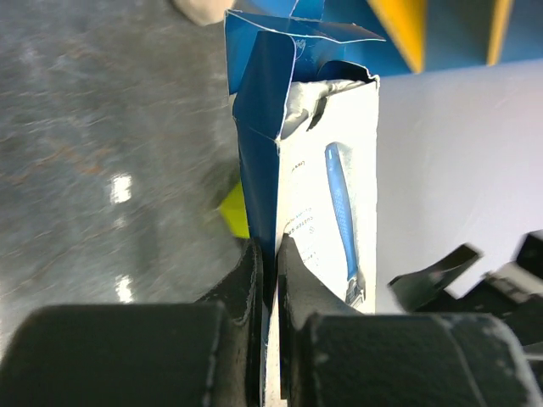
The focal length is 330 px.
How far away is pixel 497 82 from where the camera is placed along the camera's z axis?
65.4 cm

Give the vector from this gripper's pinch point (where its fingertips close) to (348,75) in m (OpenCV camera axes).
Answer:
(0.039, -0.085, 0.021)

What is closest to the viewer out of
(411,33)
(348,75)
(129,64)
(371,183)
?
(348,75)

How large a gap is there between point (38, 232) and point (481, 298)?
39.4cm

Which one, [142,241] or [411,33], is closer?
[142,241]

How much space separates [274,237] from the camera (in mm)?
127

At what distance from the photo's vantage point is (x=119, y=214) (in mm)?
276

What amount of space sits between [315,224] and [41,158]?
192 mm

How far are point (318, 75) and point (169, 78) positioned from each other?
198mm

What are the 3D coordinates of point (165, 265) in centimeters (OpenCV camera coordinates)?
(-10.8, 5.9, 32.2)

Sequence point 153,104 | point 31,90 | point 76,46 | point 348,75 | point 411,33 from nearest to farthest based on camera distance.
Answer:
point 348,75, point 31,90, point 76,46, point 153,104, point 411,33

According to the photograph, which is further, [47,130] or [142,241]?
[142,241]

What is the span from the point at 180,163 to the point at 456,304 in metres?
0.31

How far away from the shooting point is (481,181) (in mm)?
684

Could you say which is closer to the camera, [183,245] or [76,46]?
[76,46]

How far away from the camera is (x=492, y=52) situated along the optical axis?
1.784 ft

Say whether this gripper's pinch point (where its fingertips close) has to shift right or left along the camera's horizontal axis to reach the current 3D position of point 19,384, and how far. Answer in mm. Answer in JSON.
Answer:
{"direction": "left", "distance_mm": 22}

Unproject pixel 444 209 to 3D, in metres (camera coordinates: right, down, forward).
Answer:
(0.367, 0.009, 0.723)

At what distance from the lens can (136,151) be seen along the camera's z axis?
0.29 metres

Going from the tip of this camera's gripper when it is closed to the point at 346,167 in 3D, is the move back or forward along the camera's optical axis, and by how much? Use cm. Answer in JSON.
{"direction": "forward", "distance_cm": 2.3}

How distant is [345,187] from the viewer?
17.5cm

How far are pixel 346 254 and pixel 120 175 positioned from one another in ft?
0.64

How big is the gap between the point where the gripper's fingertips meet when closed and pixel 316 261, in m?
0.03

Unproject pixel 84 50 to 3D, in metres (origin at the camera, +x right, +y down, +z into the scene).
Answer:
(-0.141, -0.114, 0.242)

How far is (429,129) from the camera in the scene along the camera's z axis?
2.366ft

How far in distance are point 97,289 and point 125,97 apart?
158 mm

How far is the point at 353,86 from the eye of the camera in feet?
0.54
